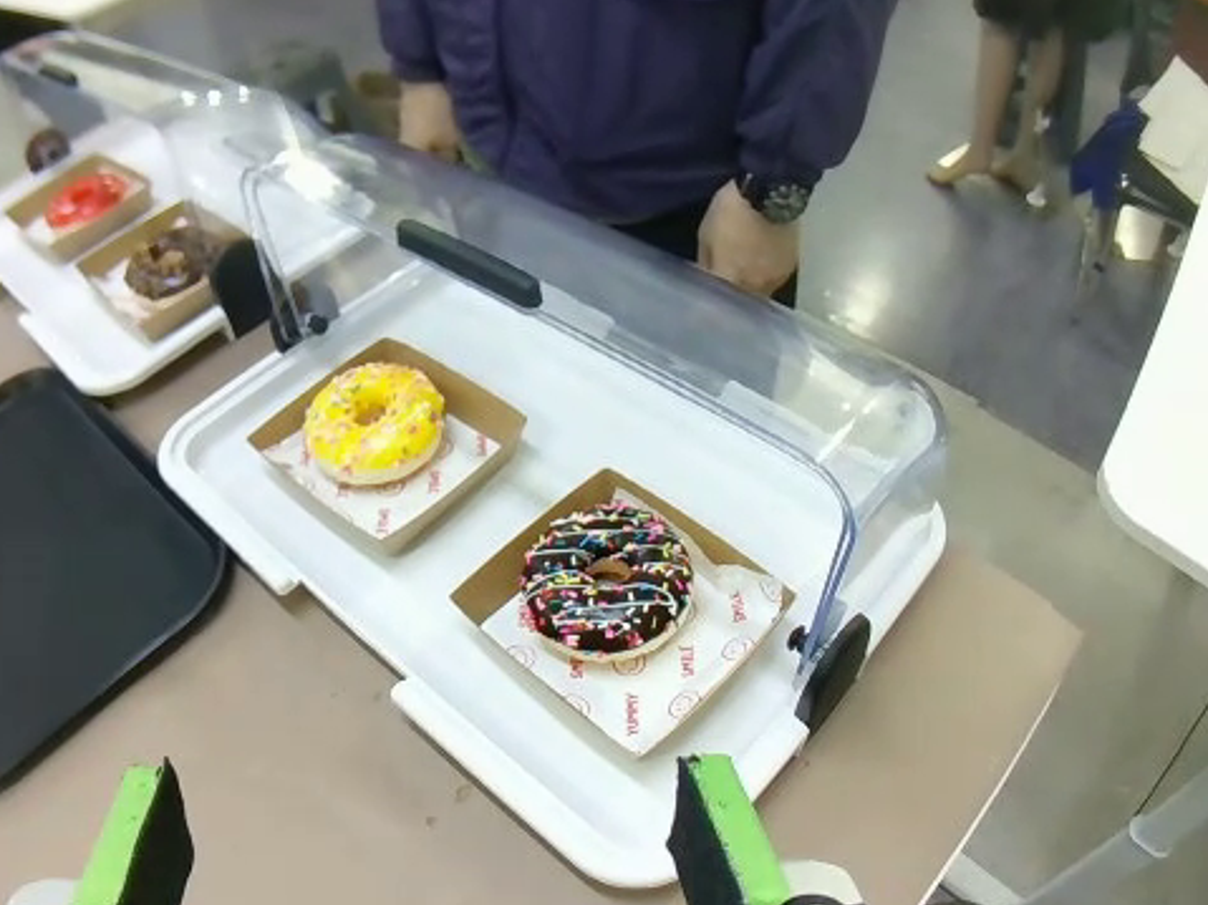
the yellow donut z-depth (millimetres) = 591
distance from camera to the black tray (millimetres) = 588
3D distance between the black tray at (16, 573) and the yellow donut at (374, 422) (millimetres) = 281
